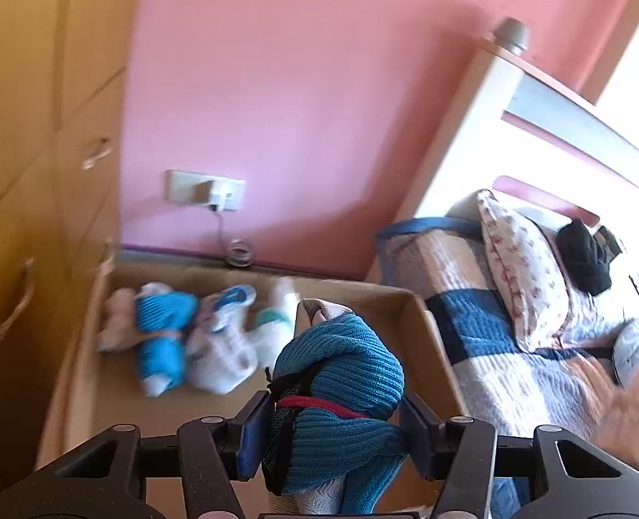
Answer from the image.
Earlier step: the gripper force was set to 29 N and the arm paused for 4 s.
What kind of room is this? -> It looks like a bedroom with a bed, wooden cabinets and a pink wall.
Am I right that the blue-and-white quilted cover near column 504, row 353 is closer to the camera than the shallow brown cardboard box near column 417, row 320, or not? Write 1 for yes and 0 for no. -> 0
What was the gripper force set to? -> 29 N
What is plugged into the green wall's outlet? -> The wall is pink, not green, and a white plug with a cord is in the outlet.
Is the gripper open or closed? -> Closed around a fabric bundle
